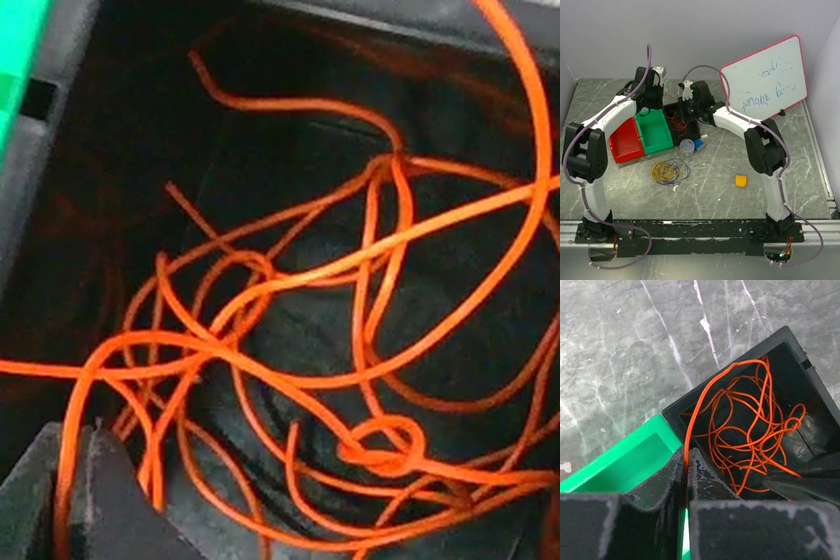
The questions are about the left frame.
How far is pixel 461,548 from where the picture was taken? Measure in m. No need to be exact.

Roughly 0.21 m.

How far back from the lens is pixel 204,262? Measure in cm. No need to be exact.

Roughly 22 cm.

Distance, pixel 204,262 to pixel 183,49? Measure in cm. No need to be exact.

Roughly 6 cm.

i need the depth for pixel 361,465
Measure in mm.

Roughly 211 mm.

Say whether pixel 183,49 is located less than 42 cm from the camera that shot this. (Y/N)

Y.

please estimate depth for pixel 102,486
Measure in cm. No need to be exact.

Roughly 11 cm.

